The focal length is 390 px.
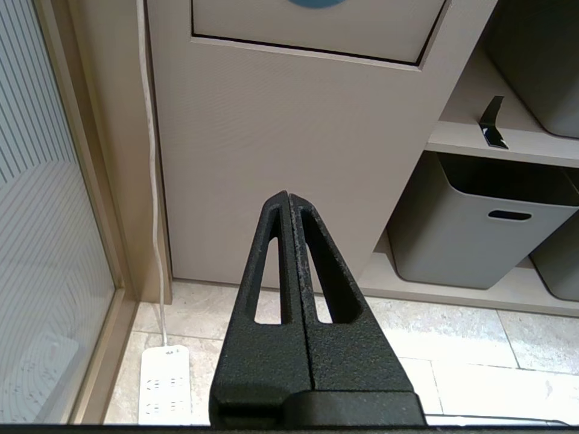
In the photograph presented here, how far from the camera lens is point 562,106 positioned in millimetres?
688

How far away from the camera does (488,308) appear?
40.36 inches

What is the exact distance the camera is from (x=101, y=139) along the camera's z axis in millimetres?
559

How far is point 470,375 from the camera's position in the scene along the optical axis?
2.926 feet

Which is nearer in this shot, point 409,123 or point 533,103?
point 409,123

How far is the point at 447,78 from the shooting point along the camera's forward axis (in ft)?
1.813

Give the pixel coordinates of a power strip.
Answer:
(164, 385)

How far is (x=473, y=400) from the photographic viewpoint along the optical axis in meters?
0.853

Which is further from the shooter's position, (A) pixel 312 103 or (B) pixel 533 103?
(B) pixel 533 103

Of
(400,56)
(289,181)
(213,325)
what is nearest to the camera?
(400,56)

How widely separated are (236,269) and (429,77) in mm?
547

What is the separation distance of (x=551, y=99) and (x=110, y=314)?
888mm

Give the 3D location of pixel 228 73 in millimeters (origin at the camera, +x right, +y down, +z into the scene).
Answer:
(-87, -200, 542)

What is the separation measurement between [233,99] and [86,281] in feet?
1.219

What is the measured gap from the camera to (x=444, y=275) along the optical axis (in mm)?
966

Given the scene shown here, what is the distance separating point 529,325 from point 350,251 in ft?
1.757

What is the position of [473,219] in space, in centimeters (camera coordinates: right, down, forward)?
(35.8, 0.4, 80.7)

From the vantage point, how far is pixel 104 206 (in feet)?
1.999
